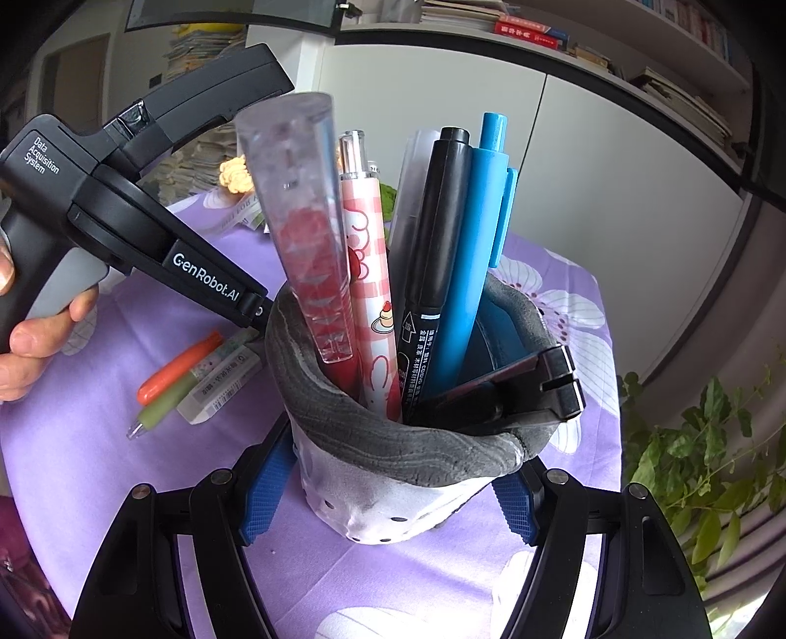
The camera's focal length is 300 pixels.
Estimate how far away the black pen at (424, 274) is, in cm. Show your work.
Actual span ≈ 1.2 cm
Opposite edges: (407, 270), (450, 280)
Span in pixels = √((450 − 407)² + (280 − 270)²) = 44 px
Depth = focal length × actual span ÷ span in pixels = 300 × 1.2 ÷ 44 = 8.2 cm
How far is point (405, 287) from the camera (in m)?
0.085
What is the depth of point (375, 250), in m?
0.064
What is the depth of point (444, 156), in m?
0.064
